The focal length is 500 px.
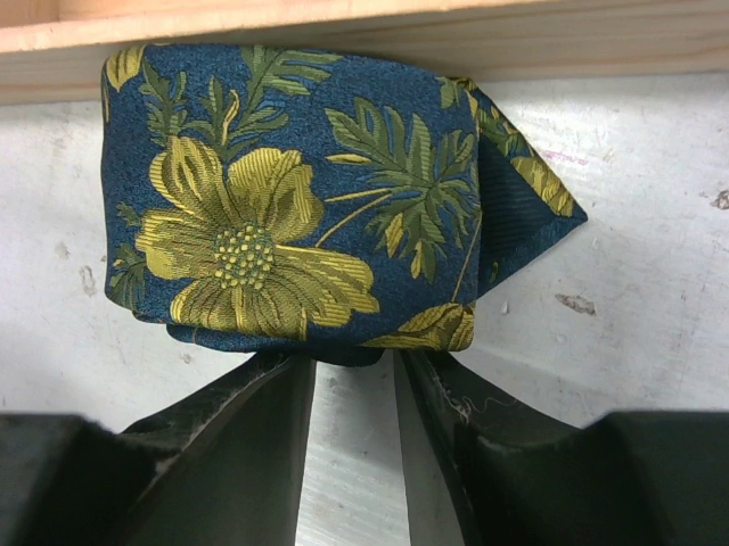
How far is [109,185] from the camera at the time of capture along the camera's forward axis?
0.344ft

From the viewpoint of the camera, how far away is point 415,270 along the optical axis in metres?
0.10

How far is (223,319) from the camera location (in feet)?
0.32

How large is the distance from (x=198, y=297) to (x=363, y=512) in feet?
0.34

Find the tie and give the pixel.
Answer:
(294, 193)

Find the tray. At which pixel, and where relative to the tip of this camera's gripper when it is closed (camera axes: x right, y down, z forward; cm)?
(453, 46), offset (2.4, -7.1, -3.5)

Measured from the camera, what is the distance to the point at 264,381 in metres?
0.10

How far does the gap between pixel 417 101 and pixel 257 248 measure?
0.04m

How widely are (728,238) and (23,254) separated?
24.4 centimetres

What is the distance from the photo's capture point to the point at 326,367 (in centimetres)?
16.3

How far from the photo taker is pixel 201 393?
9.1cm

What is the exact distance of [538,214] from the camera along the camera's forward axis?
132mm

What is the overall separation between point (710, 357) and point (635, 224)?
40 mm

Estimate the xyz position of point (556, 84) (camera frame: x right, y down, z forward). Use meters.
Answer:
(0.053, -0.052, 0.135)

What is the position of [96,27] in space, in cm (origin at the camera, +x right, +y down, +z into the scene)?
(-6.5, -6.0, 11.9)

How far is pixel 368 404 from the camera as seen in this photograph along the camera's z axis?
16.0 cm

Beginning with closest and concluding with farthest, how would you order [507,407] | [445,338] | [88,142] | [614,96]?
[507,407] → [445,338] → [614,96] → [88,142]

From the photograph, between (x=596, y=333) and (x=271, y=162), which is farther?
(x=596, y=333)
